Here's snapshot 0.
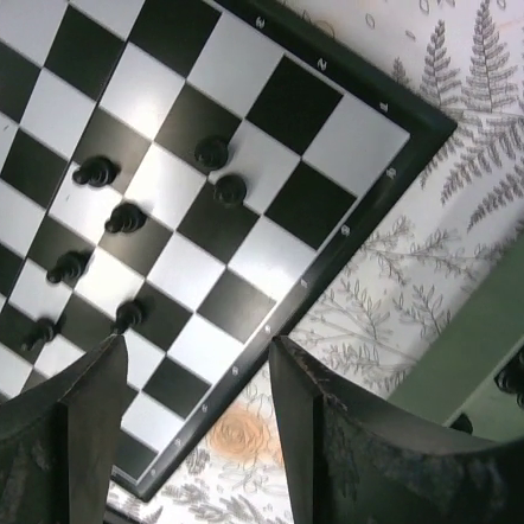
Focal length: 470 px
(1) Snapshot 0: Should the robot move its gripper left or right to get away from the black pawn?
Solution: right
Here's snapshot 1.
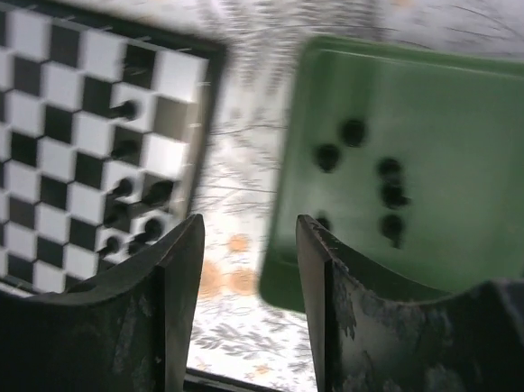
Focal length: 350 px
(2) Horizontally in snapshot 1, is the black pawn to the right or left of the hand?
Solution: left
